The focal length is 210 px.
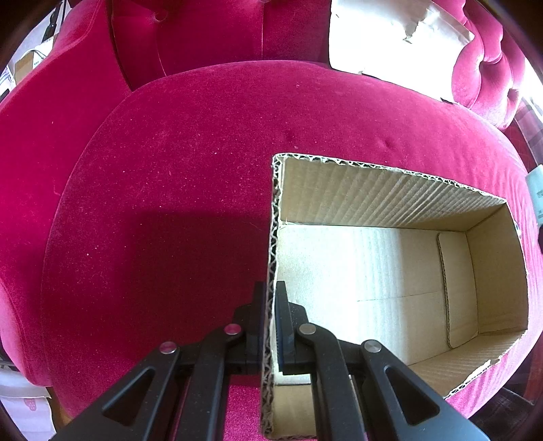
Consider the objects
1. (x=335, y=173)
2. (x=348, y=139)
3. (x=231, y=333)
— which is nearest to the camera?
(x=231, y=333)

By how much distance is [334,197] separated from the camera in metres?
0.116

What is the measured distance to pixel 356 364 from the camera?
0.062 meters

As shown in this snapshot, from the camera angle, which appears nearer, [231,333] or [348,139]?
[231,333]

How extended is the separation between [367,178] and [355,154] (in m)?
0.098

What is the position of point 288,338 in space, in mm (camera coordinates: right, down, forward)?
(8, 40, 73)

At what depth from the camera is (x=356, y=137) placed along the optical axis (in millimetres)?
186

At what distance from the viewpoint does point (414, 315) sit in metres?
0.122

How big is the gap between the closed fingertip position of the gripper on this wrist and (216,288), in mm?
34

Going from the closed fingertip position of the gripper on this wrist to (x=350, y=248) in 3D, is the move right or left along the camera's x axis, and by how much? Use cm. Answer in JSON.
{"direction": "right", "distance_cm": 5.8}

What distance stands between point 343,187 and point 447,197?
3.22 inches

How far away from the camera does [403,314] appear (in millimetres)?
123

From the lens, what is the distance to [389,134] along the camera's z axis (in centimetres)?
19.0

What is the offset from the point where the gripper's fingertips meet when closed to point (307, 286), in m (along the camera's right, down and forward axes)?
(0.025, 0.000, 0.002)

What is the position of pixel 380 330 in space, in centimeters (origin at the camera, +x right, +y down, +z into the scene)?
(7.8, 6.8, 12.0)

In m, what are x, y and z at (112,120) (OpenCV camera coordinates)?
(-0.241, -0.174, 0.221)

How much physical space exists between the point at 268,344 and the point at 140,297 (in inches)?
4.48

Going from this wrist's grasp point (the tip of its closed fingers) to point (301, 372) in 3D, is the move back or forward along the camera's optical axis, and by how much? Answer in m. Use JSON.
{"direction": "back", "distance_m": 0.066}

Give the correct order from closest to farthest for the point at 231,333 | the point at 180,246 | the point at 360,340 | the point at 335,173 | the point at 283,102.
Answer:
1. the point at 231,333
2. the point at 335,173
3. the point at 360,340
4. the point at 180,246
5. the point at 283,102

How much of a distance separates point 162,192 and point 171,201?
1.5cm

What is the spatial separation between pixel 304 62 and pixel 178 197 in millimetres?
300

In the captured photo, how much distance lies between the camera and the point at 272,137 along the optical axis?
0.184 m

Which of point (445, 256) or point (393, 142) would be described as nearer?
point (445, 256)

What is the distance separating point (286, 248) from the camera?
0.466 ft

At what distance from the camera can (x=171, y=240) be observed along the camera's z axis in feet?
0.478

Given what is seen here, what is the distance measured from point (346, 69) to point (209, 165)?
27.9 centimetres
